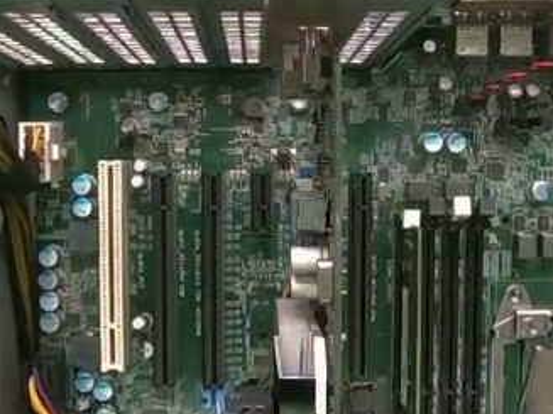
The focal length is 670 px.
please estimate depth for the gpu at column 303, row 389
~13.6 centimetres
pixel column 109, row 21 further from lens than pixel column 222, row 370
(Y/N)
N
Along the viewing direction, how far away is pixel column 195, row 112?
~27.8 centimetres
How far is pixel column 249, row 264 from where the picture was taken?
~28.0 centimetres
Which is closer to where the photo was taken from, pixel column 345, row 413 or pixel column 447, row 178?
pixel column 345, row 413
How much distance separates the camera from pixel column 257, row 44?
~23.3 centimetres
